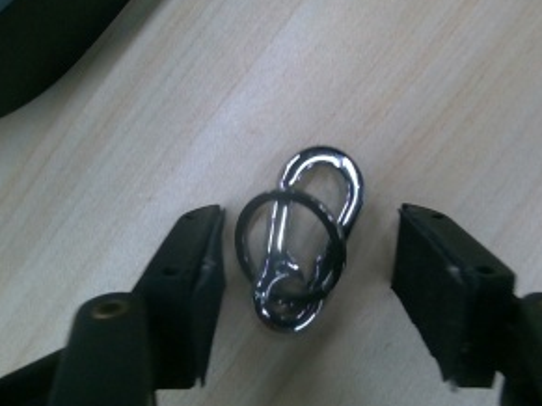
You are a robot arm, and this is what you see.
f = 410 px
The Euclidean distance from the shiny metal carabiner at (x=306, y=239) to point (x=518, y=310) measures 2 inches.
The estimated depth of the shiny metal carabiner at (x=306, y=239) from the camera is 4 inches.
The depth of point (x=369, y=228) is 4 inches.
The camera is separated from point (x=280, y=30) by 5 inches.
